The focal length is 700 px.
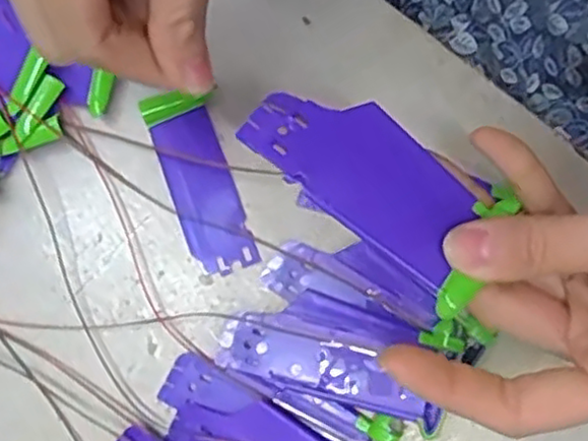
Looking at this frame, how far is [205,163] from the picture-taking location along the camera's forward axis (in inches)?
11.61

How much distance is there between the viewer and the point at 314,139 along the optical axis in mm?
223

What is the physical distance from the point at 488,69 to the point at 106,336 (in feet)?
0.88

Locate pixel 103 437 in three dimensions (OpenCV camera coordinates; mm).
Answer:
(-75, 86, 281)

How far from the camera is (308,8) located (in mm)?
307

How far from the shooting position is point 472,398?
0.21 metres

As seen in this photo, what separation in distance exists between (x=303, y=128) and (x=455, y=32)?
0.726ft

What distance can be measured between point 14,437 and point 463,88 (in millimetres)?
232

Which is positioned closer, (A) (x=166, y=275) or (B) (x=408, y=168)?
(B) (x=408, y=168)

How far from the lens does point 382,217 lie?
223 mm

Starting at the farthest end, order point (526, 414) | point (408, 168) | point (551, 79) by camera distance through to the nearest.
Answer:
point (551, 79)
point (408, 168)
point (526, 414)

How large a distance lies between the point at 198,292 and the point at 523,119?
0.15 m

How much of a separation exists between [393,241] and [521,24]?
25.9 centimetres

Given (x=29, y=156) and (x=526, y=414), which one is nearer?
(x=526, y=414)

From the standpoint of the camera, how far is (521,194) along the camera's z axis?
0.22 metres

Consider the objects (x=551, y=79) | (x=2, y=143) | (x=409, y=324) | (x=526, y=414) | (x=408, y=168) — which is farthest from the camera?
(x=551, y=79)

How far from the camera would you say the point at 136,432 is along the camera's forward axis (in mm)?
275

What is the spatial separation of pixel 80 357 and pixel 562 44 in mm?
304

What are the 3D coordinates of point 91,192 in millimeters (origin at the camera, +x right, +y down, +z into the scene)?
(-85, -12, 300)

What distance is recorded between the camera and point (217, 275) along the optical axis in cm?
29.2

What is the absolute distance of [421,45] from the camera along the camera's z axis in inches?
11.68

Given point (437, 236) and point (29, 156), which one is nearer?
point (437, 236)

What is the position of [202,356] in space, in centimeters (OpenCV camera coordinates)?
(-3.7, 5.4, 28.3)
